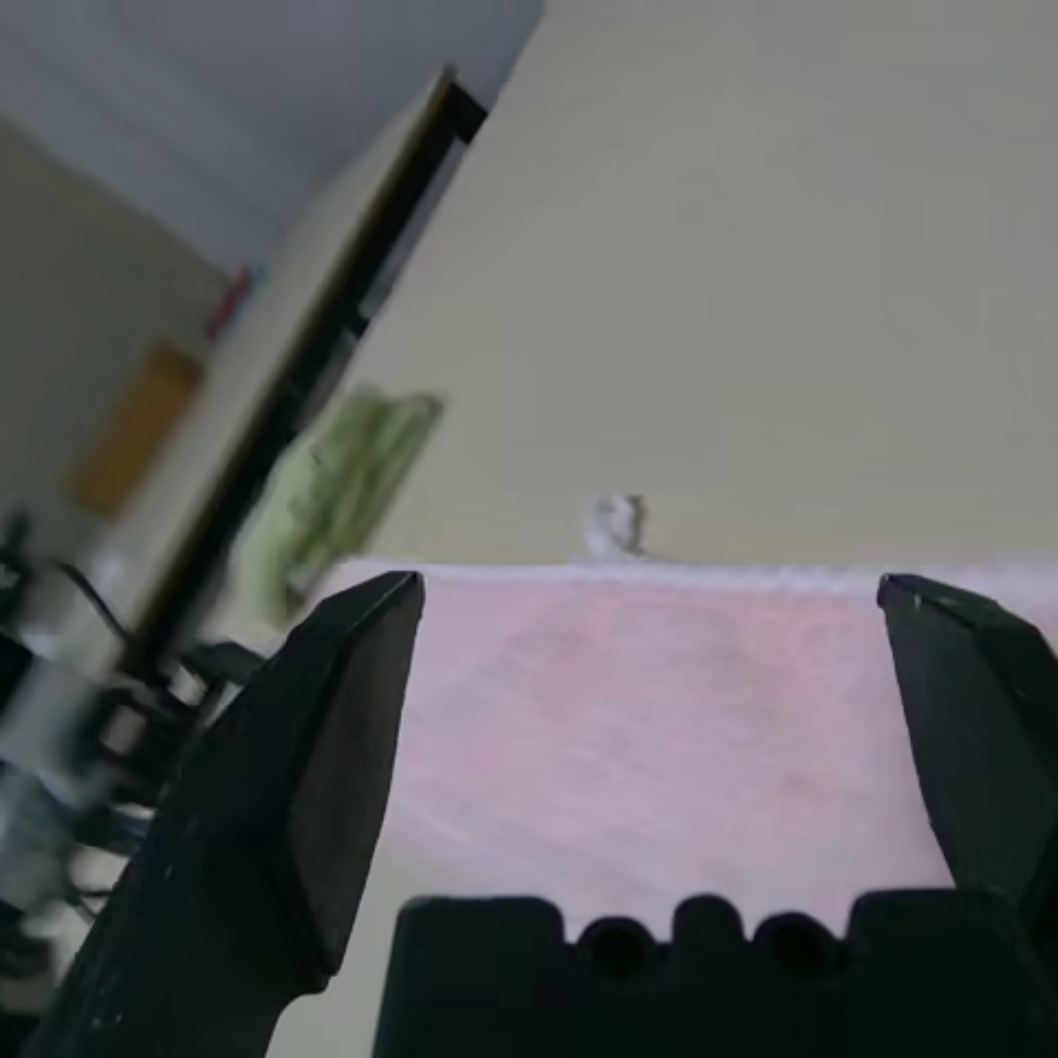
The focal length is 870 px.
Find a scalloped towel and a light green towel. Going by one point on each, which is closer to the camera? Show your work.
Scalloped towel: at (635, 737), depth ≈ 26.7 cm
Light green towel: at (331, 486), depth ≈ 55.2 cm
Depths: 26.7 < 55.2
Closer: scalloped towel
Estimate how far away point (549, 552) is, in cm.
37.7
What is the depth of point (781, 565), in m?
0.267
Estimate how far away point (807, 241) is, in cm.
35.4
